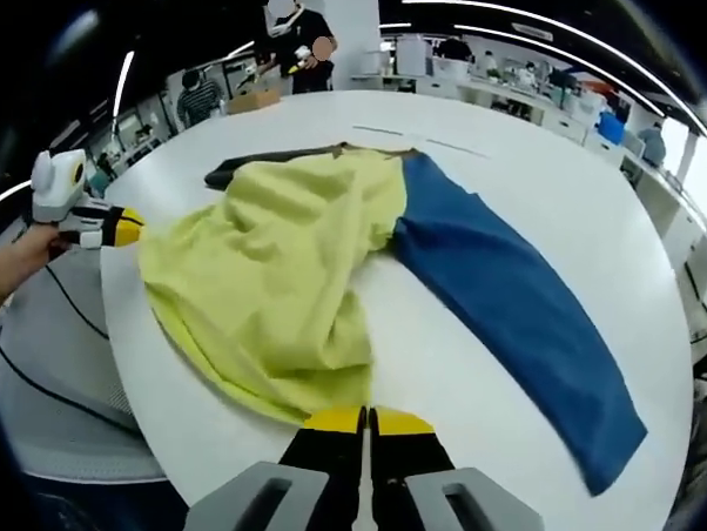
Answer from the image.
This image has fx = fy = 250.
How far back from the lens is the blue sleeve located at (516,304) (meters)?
0.163 m
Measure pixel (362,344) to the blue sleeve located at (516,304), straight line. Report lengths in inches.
5.0 in
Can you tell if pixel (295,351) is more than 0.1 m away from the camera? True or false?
True
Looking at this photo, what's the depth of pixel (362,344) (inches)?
5.1 in
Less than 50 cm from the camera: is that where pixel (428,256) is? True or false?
True
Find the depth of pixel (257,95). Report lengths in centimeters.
93.6 cm
